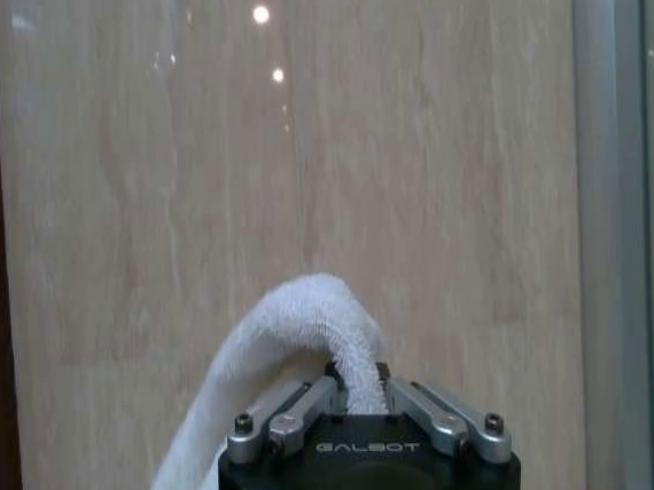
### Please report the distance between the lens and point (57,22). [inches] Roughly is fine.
13

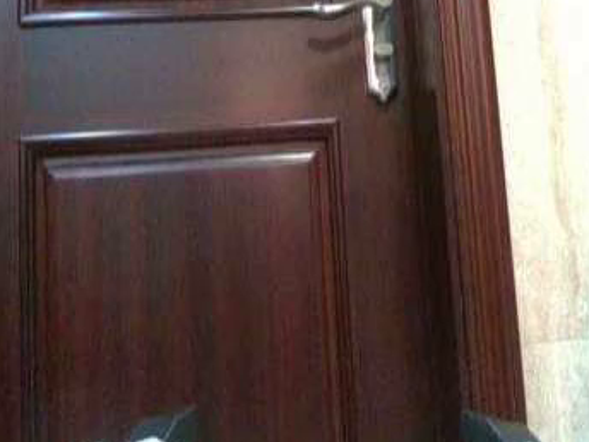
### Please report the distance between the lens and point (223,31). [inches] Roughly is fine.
32

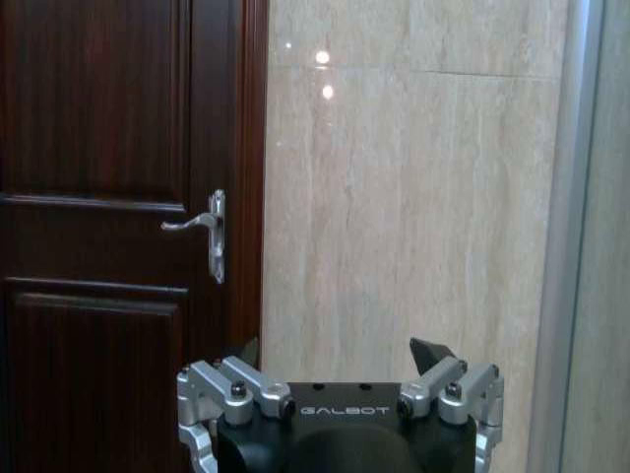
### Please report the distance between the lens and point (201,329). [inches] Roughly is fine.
28

